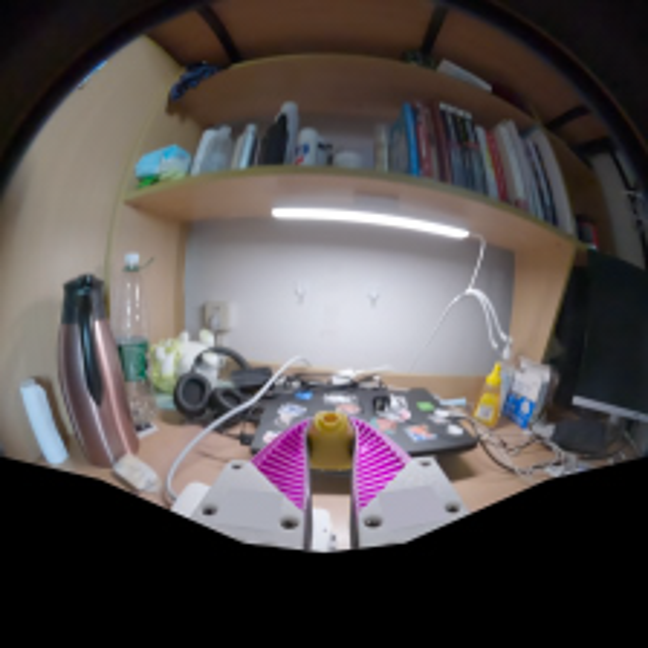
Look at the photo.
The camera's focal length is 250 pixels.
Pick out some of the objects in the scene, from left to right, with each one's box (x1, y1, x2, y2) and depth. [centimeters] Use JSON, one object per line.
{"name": "clear plastic bottle", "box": [110, 252, 156, 431], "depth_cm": 34.3}
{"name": "white plush toy", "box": [148, 330, 223, 393], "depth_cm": 47.8}
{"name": "black headphones", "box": [174, 347, 272, 419], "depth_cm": 44.7}
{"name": "book", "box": [414, 101, 434, 176], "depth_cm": 36.2}
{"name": "book", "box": [428, 104, 451, 182], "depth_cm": 36.1}
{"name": "book", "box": [440, 104, 466, 188], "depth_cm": 35.2}
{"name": "book", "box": [463, 110, 489, 194], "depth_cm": 36.7}
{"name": "yellow glue bottle", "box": [474, 362, 500, 428], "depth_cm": 45.3}
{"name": "book", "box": [474, 124, 500, 200], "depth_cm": 37.9}

